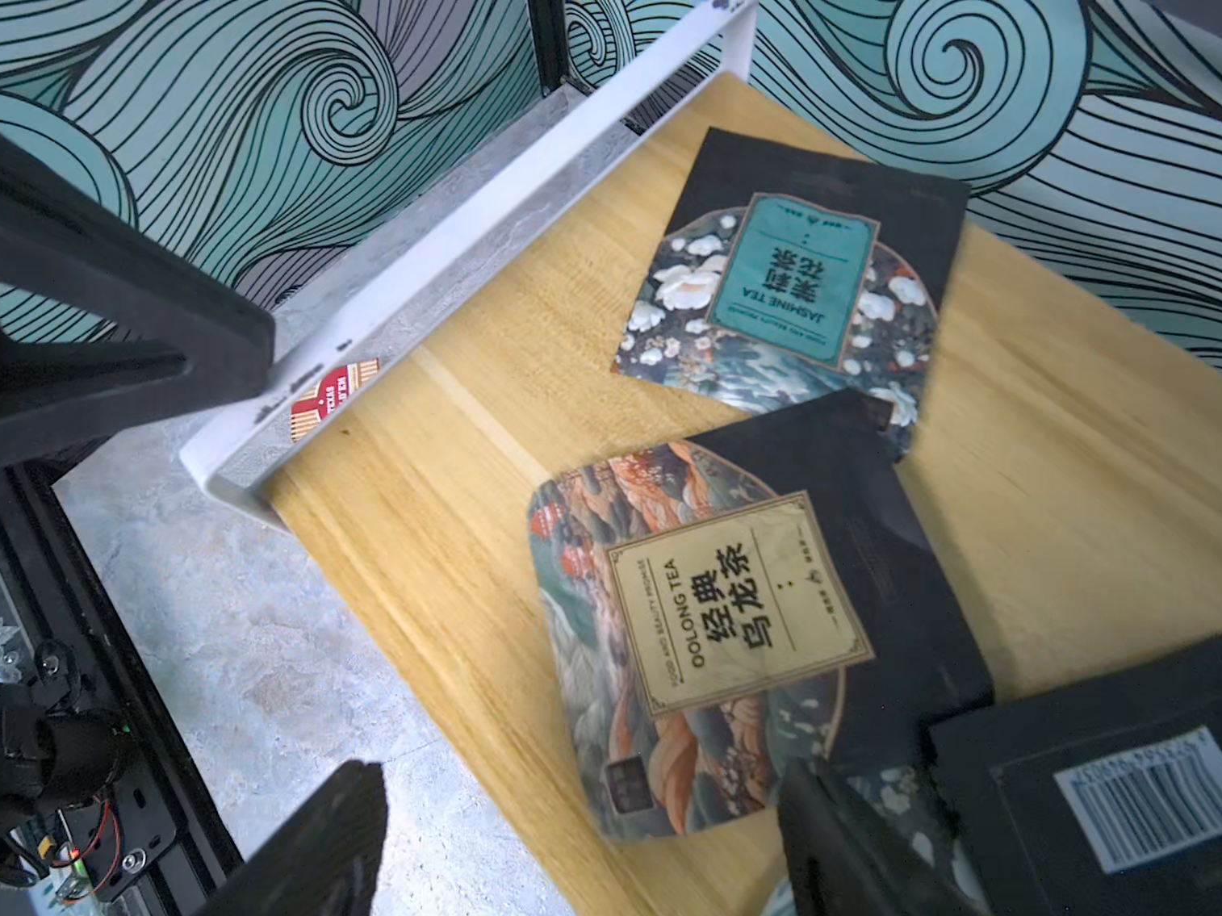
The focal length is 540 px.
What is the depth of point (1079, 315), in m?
0.144
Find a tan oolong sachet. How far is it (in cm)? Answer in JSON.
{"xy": [732, 621], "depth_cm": 12.9}
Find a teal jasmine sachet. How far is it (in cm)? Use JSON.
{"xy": [790, 276], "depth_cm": 15.7}
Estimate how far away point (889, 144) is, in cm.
44.5
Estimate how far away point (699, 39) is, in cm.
16.4
